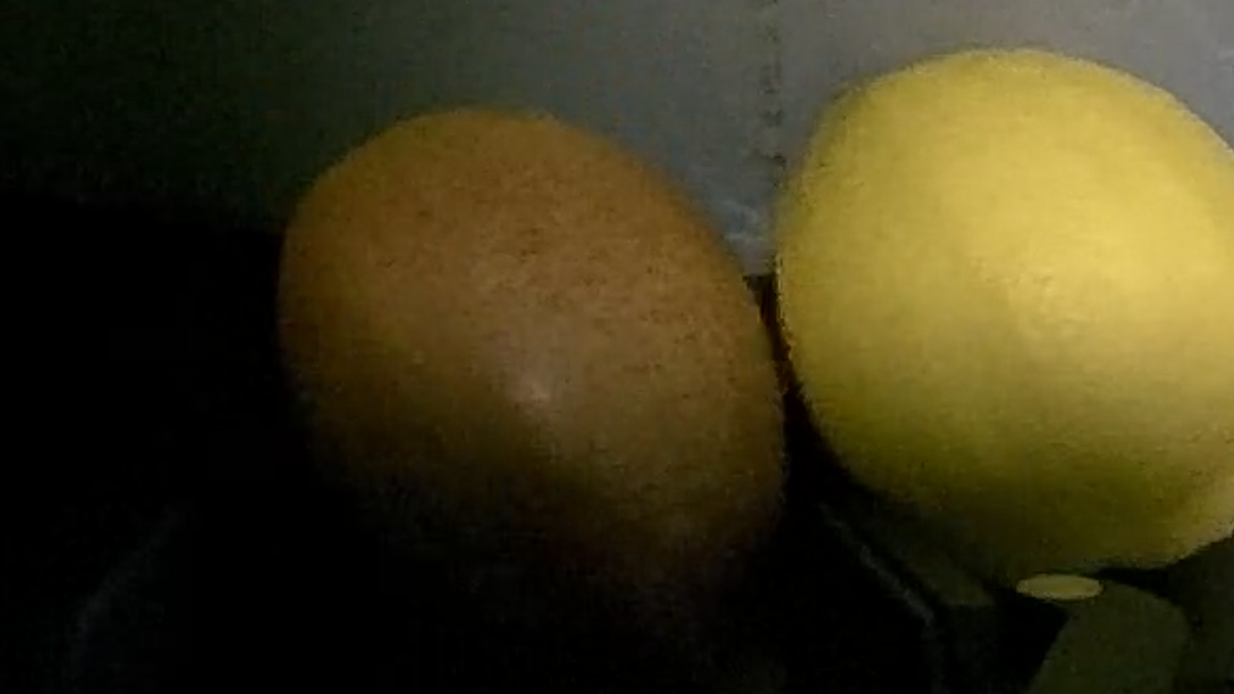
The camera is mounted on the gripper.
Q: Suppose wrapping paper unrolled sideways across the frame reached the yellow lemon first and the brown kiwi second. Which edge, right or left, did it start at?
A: right
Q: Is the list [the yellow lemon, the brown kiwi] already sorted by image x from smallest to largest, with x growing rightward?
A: no
